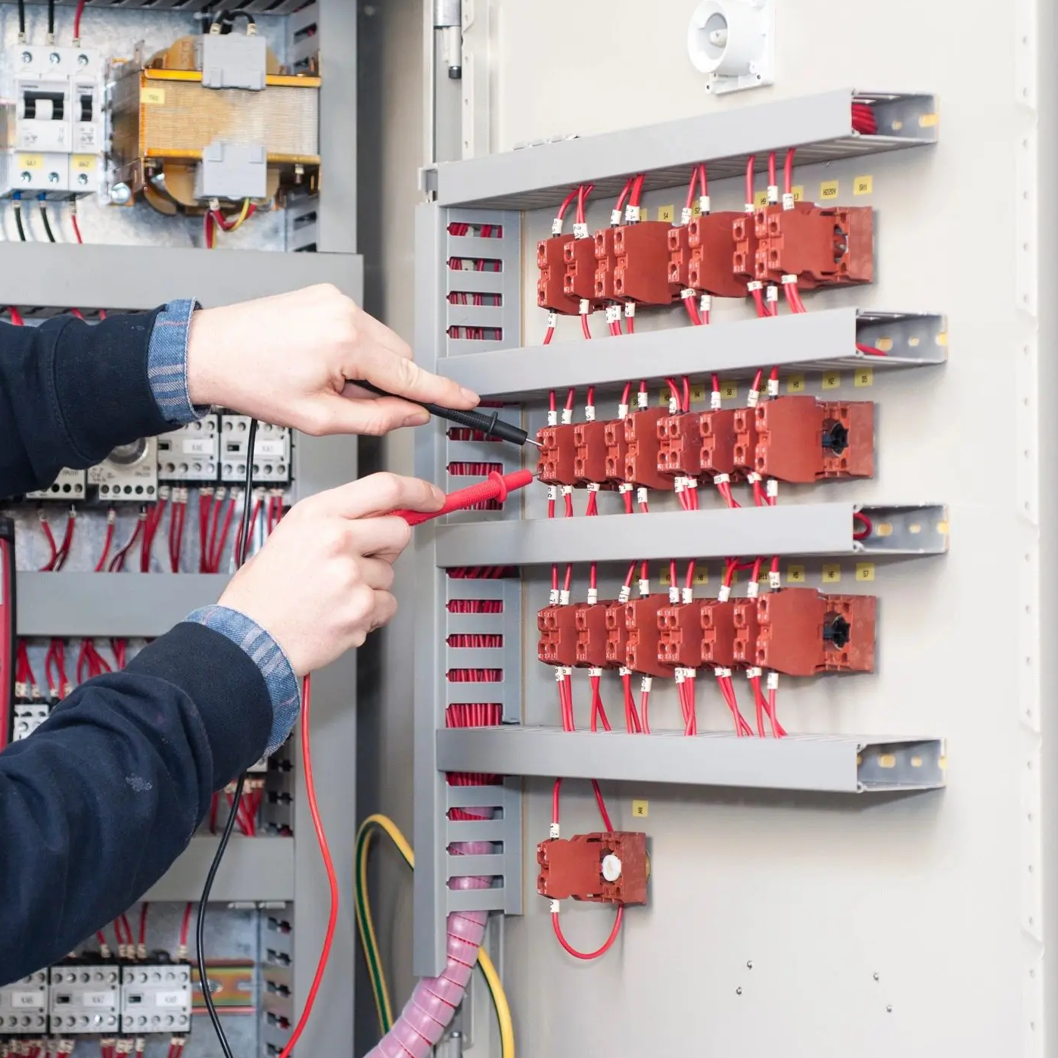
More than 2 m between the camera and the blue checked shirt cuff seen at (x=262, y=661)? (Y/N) N.
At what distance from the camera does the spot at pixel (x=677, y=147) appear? 1.70 m.
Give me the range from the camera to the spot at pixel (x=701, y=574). 1.75 m.
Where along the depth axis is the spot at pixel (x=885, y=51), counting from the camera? 1.64 m.
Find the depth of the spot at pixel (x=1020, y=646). 1.58 m.
